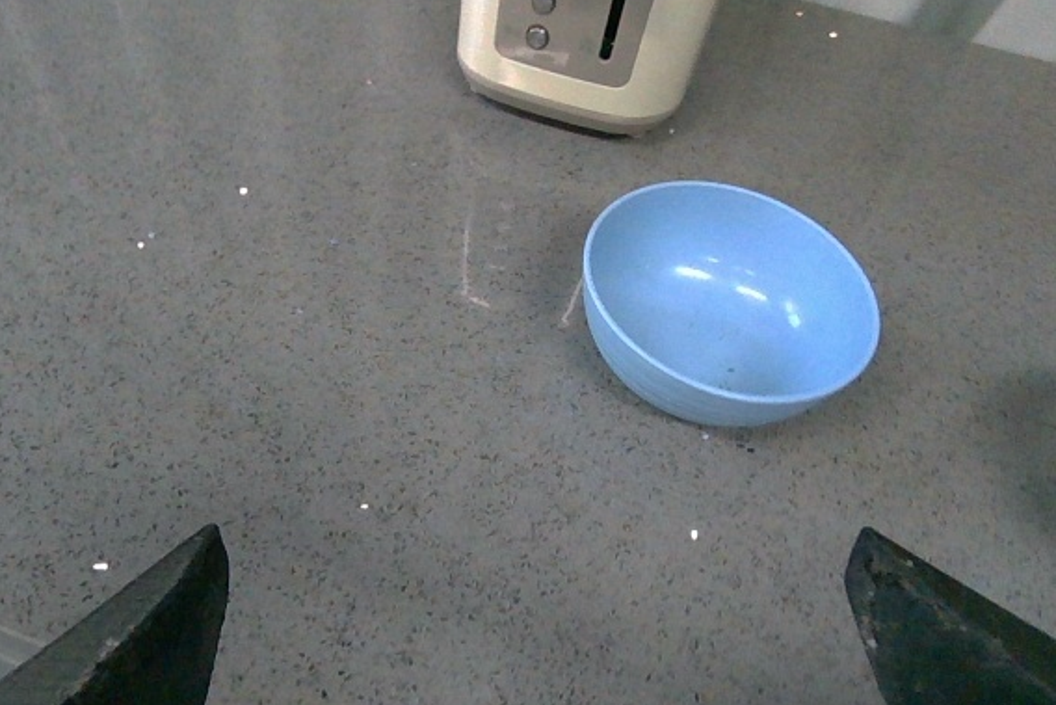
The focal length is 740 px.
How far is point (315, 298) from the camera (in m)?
0.38
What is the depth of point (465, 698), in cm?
26.4
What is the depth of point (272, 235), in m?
0.40
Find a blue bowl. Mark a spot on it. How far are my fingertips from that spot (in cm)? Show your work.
Where the fingertips would meet: at (525, 554), depth ≈ 10.2 cm
Blue bowl: at (731, 311), depth ≈ 38.0 cm
Forward = object depth - fingertip depth = 38.0 - 10.2 = 27.8 cm
Right of the fingertips ≈ 13.0 cm
Down from the fingertips ≈ -6.6 cm
Total distance = √(forward² + right² + down²) = √(27.8² + 13.0² + (-6.6)²) = 31.4 cm
